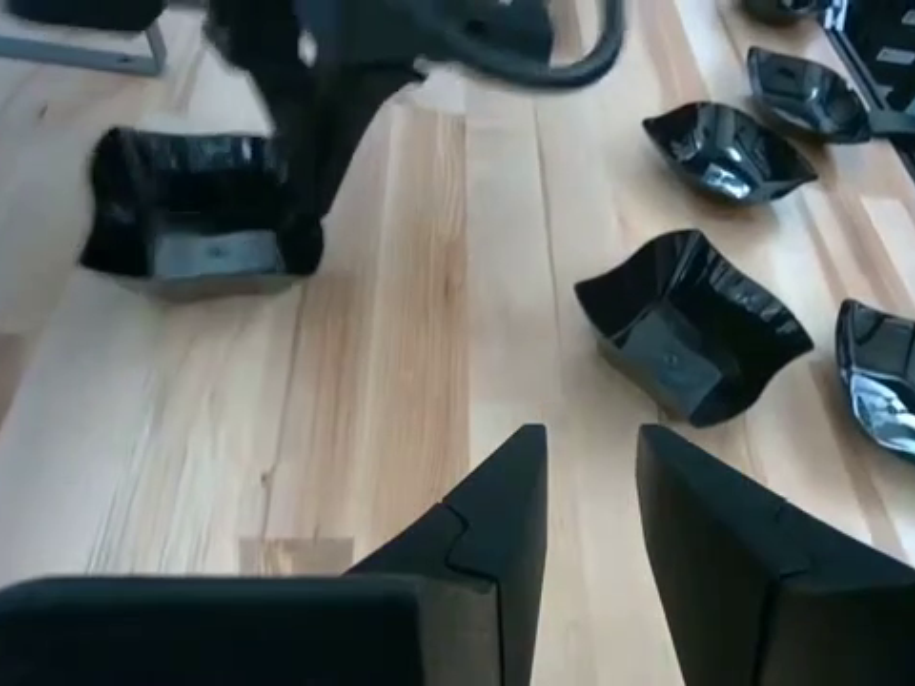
the pointed leaf-shaped plate at (729, 155) distance from fingertips: 12.1 inches.
fingertips → the dark pointed plate at (698, 334): 8.3 inches.
